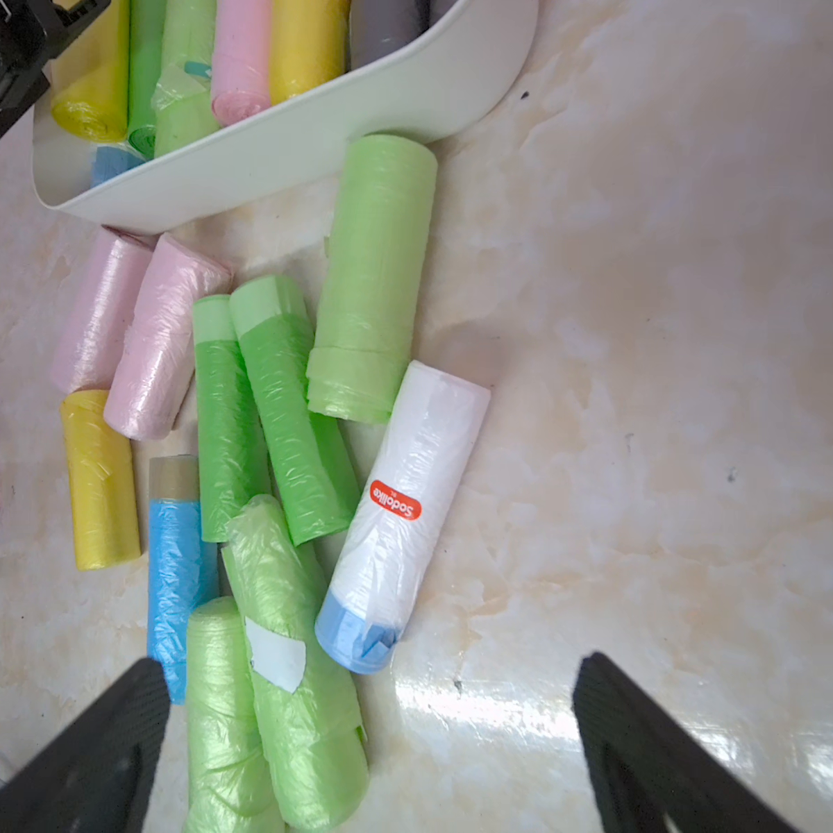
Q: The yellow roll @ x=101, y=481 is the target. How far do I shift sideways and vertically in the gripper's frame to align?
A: left by 8.0 in; down by 4.4 in
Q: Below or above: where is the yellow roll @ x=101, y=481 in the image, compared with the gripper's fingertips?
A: above
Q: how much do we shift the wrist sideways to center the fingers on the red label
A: right by 0.5 in
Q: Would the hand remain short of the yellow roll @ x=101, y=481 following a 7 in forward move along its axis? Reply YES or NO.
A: YES
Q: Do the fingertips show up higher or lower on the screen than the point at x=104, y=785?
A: higher
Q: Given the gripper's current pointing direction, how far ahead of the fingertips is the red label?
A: 4.8 in
